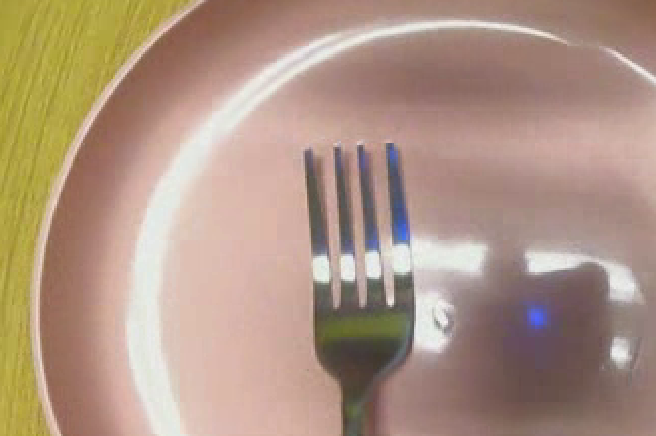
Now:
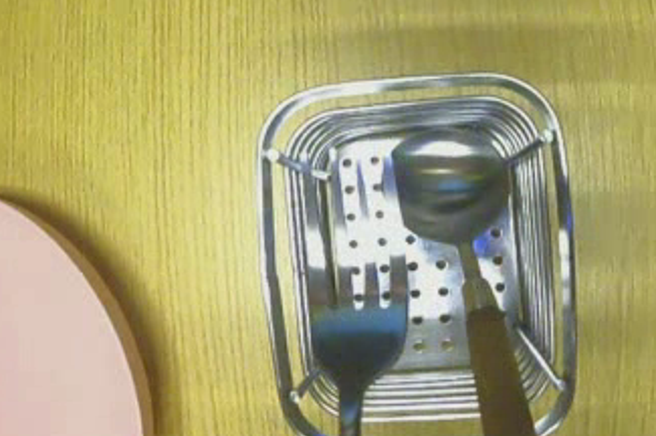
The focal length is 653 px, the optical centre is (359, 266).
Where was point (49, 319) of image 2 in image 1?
out of view
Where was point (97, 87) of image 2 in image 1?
out of view
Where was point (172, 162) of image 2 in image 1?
out of view
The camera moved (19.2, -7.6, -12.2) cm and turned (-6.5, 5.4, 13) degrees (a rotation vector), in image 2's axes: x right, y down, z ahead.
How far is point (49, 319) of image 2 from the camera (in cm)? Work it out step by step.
In image 1: out of view, so can't triangulate
Depth ≈ 26.9 cm
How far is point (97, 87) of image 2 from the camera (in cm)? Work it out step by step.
In image 1: out of view, so can't triangulate
Depth ≈ 27.1 cm
